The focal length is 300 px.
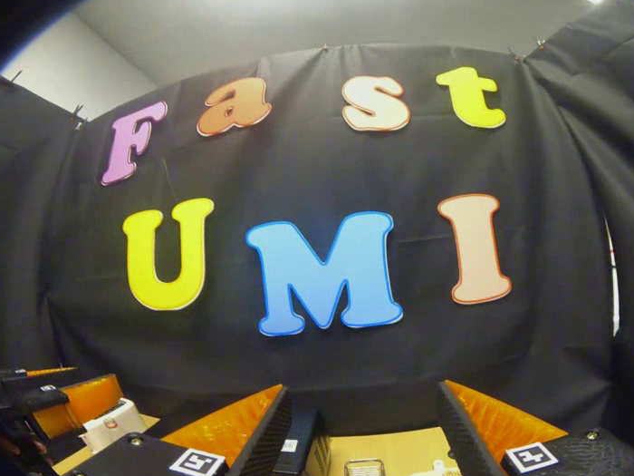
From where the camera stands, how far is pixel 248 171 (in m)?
0.714

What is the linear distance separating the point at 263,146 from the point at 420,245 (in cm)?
49.2

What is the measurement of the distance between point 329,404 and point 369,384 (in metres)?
0.116

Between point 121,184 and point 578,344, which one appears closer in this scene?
point 578,344

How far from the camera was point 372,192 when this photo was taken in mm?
683

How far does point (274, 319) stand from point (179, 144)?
2.037ft

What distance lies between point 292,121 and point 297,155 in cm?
12.3

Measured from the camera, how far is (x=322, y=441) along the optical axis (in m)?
0.454

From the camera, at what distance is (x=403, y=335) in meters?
0.615

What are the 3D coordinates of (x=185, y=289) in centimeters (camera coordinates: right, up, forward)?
(-34.1, -13.9, 67.7)

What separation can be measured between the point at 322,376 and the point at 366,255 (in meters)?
0.344

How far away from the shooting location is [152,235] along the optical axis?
2.333 ft

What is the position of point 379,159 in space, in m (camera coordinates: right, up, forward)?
(0.153, 0.229, 0.697)

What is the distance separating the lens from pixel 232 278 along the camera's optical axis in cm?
67.3

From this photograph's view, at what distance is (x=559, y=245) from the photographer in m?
0.571

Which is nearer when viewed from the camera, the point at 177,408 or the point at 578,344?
the point at 578,344

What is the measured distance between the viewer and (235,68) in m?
0.786

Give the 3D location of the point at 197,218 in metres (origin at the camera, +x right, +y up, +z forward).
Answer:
(-0.308, 0.061, 0.704)

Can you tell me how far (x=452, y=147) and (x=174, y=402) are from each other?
1122 mm

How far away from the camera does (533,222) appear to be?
0.623 meters
